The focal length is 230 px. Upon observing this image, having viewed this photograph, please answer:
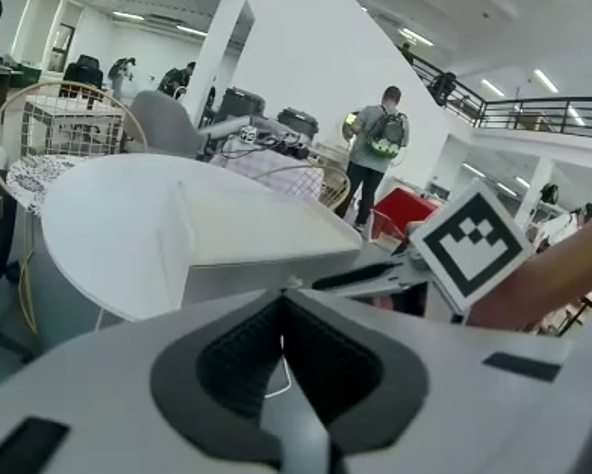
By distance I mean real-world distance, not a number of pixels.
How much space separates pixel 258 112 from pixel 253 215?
3.174 m

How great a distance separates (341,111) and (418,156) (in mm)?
1645

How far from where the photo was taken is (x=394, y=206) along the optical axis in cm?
142.8

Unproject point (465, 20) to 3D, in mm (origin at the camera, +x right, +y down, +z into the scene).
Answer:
(4834, -5477, 3599)

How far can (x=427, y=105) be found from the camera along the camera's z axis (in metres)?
3.276

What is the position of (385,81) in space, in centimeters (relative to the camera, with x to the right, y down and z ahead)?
(156.2, -253.6, 311.4)

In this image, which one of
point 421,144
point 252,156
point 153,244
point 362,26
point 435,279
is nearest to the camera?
point 435,279

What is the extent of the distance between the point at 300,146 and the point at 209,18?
4.906 metres

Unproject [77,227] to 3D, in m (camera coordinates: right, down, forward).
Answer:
(-0.264, 0.004, 0.216)

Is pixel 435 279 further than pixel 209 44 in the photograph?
No

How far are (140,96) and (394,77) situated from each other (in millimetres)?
3906

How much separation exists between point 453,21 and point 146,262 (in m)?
8.271

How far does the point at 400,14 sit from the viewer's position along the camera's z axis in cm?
441.0

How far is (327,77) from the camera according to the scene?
3102 mm

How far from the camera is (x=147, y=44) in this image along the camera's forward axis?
12.031 feet

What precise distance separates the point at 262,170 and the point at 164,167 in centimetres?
88.4

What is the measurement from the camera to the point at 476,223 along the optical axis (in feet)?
0.456

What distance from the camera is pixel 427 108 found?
3.301m

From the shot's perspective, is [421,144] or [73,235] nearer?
[73,235]

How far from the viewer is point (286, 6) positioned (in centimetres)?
254.2

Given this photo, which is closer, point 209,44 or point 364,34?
point 209,44

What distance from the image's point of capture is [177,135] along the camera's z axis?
970 millimetres

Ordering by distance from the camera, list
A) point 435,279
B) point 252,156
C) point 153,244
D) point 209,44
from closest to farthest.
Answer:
point 435,279
point 153,244
point 252,156
point 209,44
